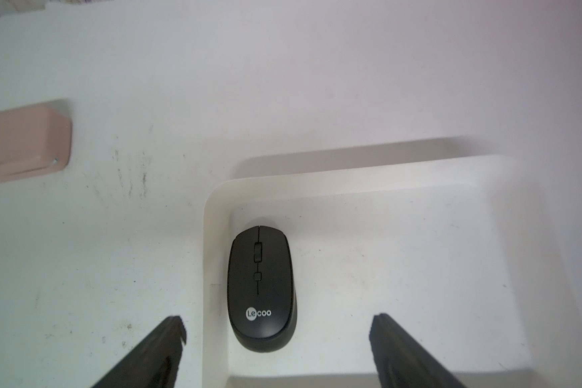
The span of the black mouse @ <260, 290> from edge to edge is 0.06 m.
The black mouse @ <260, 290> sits 0.18 m from the camera.
